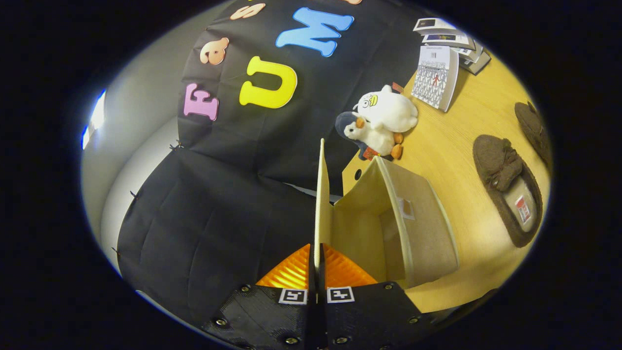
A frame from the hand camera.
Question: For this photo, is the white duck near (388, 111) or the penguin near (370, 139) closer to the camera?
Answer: The white duck.

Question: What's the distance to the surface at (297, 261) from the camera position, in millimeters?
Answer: 104 millimeters.

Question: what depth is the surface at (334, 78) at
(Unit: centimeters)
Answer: 62.0 centimeters.

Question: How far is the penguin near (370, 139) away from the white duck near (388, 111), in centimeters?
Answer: 11.3 centimeters.

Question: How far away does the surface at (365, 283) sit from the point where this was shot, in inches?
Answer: 2.8 inches.

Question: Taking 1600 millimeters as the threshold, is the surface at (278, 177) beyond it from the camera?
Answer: No.

